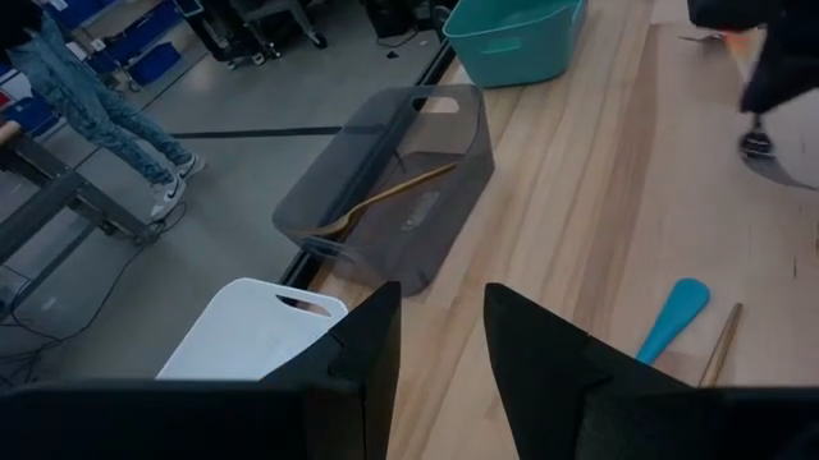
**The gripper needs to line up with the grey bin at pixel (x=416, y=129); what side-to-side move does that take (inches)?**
Left by 0.3 inches

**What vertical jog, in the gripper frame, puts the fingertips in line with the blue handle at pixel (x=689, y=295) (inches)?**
Down by 2.9 inches

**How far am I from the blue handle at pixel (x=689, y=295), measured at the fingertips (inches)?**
9.1 inches

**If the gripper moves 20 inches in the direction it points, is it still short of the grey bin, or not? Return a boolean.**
False

